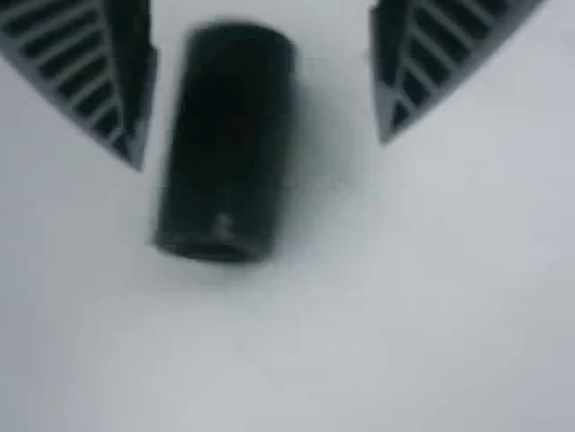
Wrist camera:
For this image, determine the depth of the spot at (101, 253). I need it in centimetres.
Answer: Roughly 14.4 cm
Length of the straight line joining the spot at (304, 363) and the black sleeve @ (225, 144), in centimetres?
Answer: Roughly 9.5 cm
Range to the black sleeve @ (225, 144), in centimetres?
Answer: Roughly 10.6 cm
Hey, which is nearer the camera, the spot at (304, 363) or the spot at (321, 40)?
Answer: The spot at (321, 40)
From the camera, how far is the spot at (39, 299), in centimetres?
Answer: Roughly 14.5 cm
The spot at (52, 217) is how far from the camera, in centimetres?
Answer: Roughly 14.0 cm
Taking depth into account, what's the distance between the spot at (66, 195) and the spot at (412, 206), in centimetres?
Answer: Roughly 12.2 cm
